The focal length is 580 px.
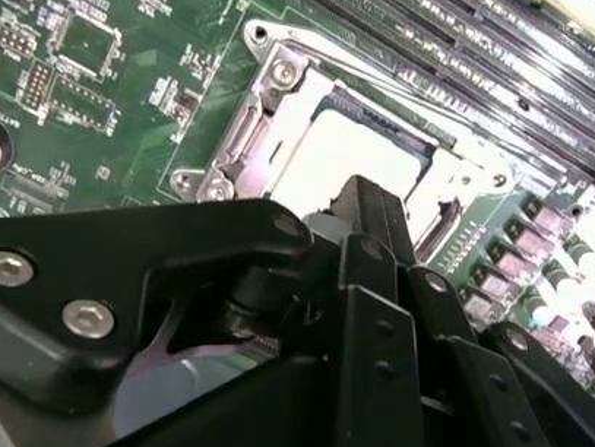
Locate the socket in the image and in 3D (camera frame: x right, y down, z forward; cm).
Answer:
[243, 136], at (-1.7, -2.8, 19.1)

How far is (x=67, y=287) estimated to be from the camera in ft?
0.246

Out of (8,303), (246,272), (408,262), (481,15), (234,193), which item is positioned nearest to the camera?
(8,303)

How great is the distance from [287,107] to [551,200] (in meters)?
0.099

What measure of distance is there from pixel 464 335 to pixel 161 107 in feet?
0.424

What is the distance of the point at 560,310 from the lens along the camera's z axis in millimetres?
220

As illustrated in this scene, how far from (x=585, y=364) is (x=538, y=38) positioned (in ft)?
0.440

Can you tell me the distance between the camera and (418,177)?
192 mm

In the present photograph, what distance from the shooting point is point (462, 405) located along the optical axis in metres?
0.087

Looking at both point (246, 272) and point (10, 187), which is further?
point (10, 187)

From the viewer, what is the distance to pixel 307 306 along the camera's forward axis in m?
0.108

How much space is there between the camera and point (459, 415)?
0.086 meters

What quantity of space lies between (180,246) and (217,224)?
1.1 centimetres

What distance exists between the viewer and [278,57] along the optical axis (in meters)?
0.181

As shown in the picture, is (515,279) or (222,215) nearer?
(222,215)

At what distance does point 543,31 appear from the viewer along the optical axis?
0.581ft

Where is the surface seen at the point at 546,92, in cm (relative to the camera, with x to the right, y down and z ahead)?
(8.0, -4.2, 18.5)

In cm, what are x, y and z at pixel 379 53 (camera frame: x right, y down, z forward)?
(2.6, -5.3, 18.2)
